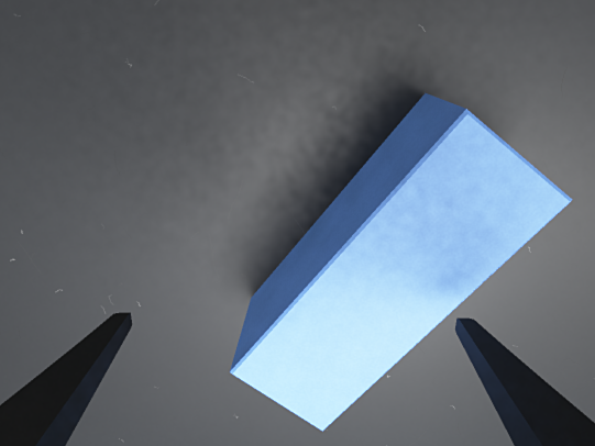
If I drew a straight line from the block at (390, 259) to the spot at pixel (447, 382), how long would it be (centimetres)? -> 10.8 cm
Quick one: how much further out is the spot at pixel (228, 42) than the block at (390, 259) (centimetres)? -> 2.6 cm
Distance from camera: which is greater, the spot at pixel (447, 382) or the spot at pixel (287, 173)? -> the spot at pixel (447, 382)
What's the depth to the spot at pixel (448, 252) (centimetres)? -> 12.5 cm
